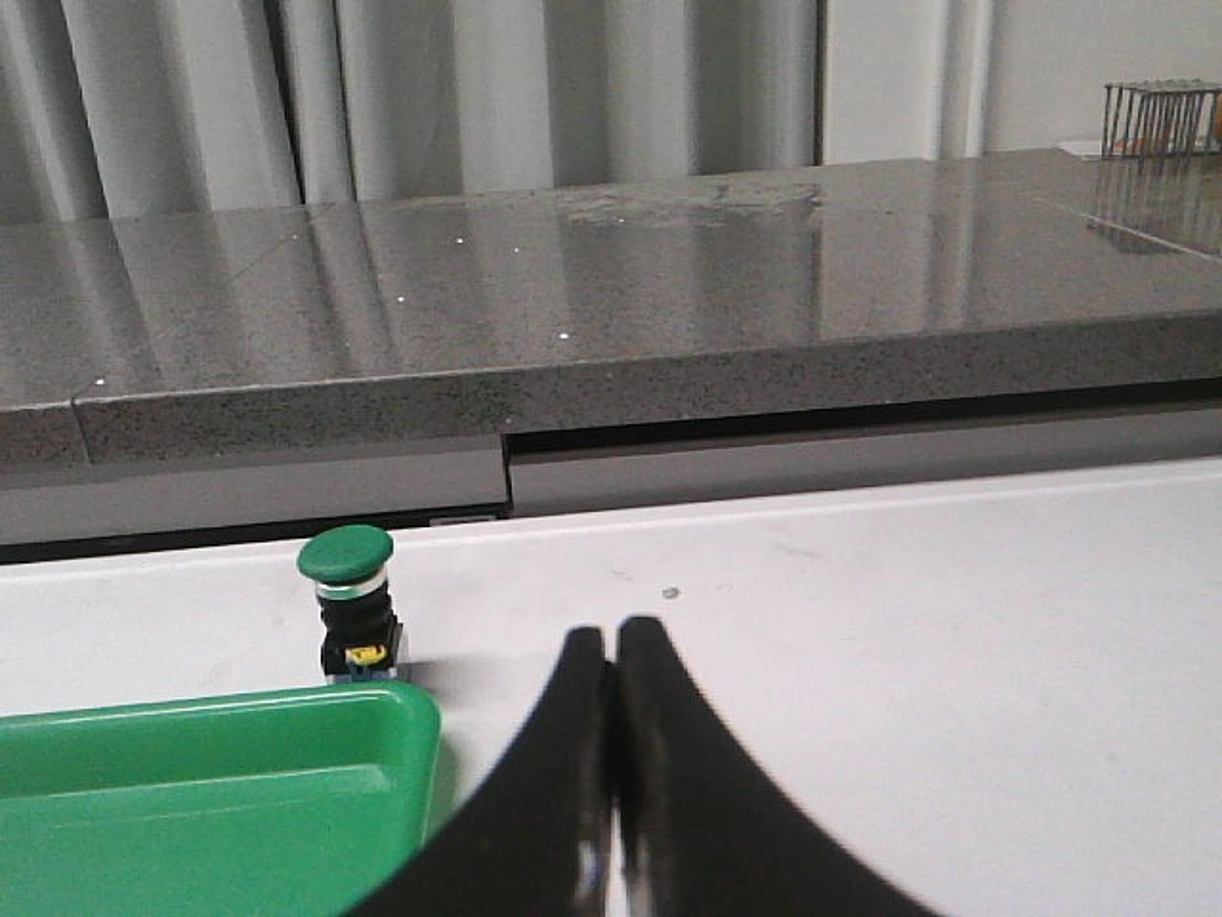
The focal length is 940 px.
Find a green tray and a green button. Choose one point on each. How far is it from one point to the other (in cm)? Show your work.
Green tray: pixel (212, 767), depth ≈ 37.8 cm
Green button: pixel (348, 602), depth ≈ 38.3 cm
Difference across the image ≈ 8.3 cm
Depth difference = 38.3 − 37.8 = 0.5 cm
Straight-line distance = √(difference across the image² + depth difference²) = √(8.3² + 0.5²) = 8.3 cm
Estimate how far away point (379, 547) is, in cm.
39.1
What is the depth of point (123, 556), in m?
0.557
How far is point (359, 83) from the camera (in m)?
1.059
